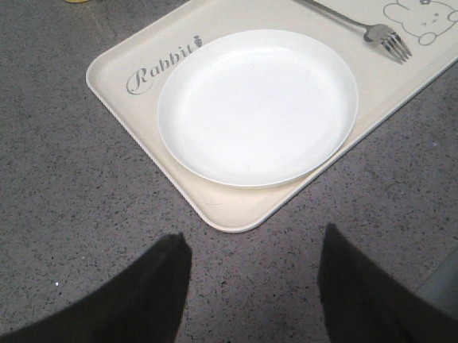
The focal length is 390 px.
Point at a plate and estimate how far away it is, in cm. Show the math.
Pixel: (257, 109)
Edge pixels: (157, 108), (357, 108)
Size in the image = 357 - 157 = 200 px
Actual size ≈ 18.3 cm
Distance = focal length * actual size / size in the image = 390 * 18.3 / 200 = 35.7 cm
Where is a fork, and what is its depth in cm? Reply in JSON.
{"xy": [378, 33], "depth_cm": 40.6}
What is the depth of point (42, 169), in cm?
36.9
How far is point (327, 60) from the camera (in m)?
0.380
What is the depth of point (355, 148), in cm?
34.2
